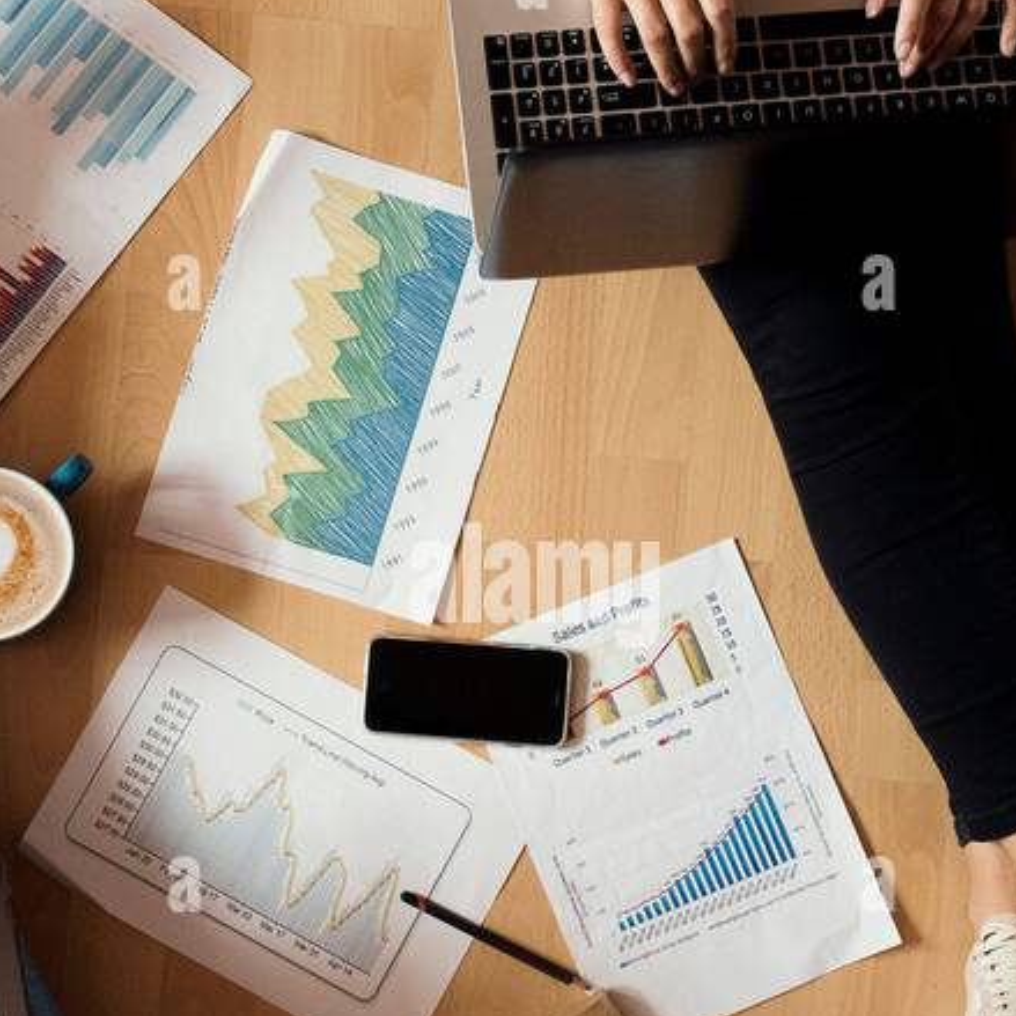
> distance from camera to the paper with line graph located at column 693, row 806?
Maybe 1449 mm.
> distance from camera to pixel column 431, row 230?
Maybe 1475 mm.
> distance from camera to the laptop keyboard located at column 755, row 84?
Maybe 1307 mm.
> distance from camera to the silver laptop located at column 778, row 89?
Maybe 1310 mm.
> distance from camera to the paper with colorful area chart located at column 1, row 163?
Maybe 1471 mm.
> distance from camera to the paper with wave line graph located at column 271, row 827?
Maybe 1441 mm.
